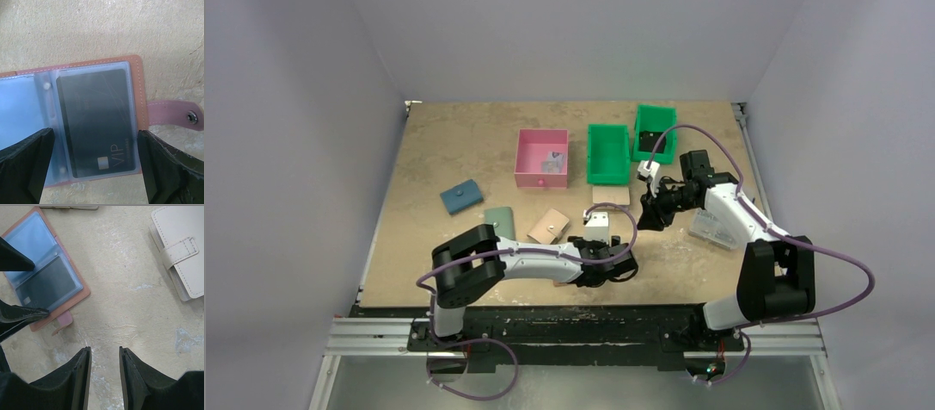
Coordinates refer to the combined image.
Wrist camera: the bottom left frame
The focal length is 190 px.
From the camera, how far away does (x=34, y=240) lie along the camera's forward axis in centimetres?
27.5

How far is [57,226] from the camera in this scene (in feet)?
0.894

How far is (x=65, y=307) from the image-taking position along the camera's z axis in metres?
0.261

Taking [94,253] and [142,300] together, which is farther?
[94,253]

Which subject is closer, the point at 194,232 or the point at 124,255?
the point at 194,232

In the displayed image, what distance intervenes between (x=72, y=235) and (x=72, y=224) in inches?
0.64

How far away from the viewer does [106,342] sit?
24.2 cm

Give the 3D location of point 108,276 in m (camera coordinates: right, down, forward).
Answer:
(0.008, -0.041, 0.246)

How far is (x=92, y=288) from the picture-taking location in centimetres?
25.2

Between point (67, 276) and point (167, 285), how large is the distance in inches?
5.27

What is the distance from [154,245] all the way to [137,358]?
0.555 feet

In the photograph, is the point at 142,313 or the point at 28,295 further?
the point at 28,295

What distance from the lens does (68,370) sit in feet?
0.298

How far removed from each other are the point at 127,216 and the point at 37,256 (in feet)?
0.459

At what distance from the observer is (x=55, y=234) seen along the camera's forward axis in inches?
10.72

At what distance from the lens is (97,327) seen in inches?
9.71

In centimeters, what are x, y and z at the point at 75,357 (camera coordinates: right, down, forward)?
(-1.6, 3.1, 11.3)
